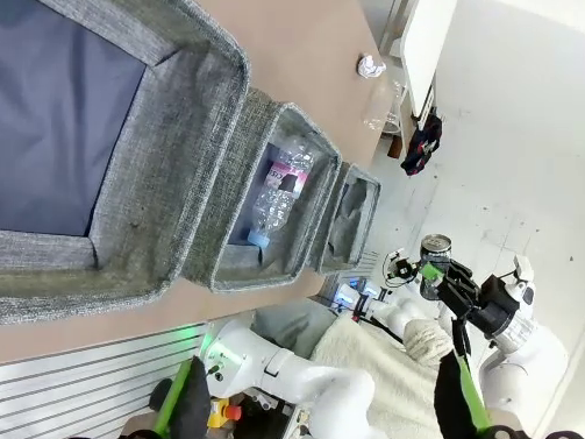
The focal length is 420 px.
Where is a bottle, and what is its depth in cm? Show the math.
Location: (287, 175)
Opposite edges: (264, 184), (295, 199)
Size in pixels = sqrt((295 - 264)^2 + (199 - 184)^2) = 34 px
Actual size ≈ 5.1 cm
Distance from the camera = focal length * actual size / size in pixels = 420 * 5.1 / 34 = 63.0 cm
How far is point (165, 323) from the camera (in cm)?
52.0
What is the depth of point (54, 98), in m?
0.256
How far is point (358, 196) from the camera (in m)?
0.986
